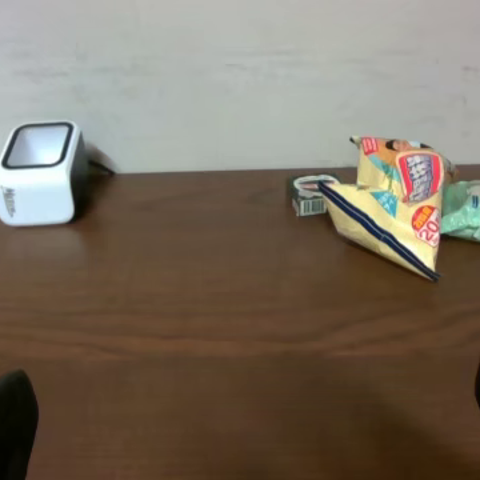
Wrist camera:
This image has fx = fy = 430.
<question>Should the TCP slide left or right to align with the teal packet located at 479,220?</question>
<answer>right</answer>
<question>What's the approach distance from the fingertips to the yellow snack bag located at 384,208? (in m)</question>
<answer>0.303</answer>
<question>Determine if the end effector, advanced 0.5 meters along its pointing direction, would still be short of the teal packet located at 479,220.</question>
<answer>no</answer>
<question>left or right of the gripper, the yellow snack bag?</question>
<answer>right</answer>
